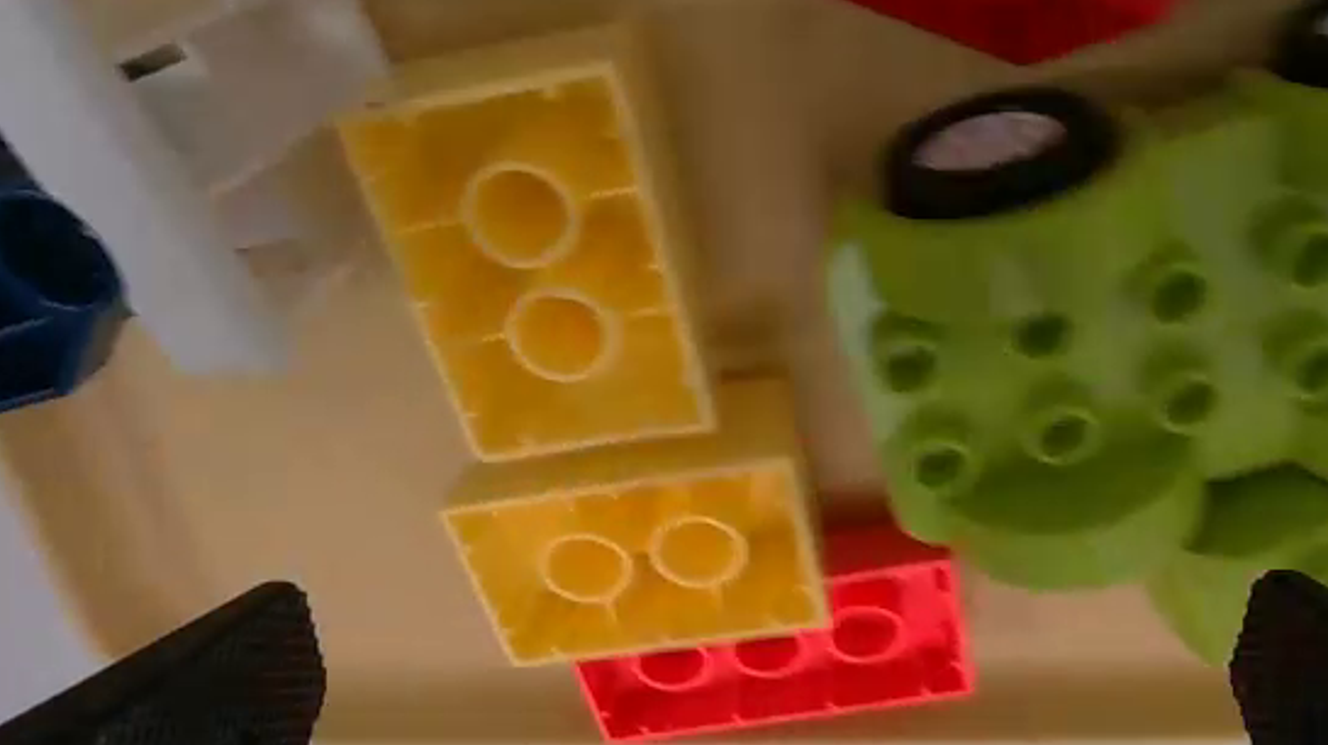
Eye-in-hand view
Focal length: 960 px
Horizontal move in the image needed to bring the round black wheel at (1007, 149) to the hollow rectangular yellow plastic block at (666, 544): left.
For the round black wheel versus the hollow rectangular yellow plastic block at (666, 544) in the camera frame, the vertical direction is up.
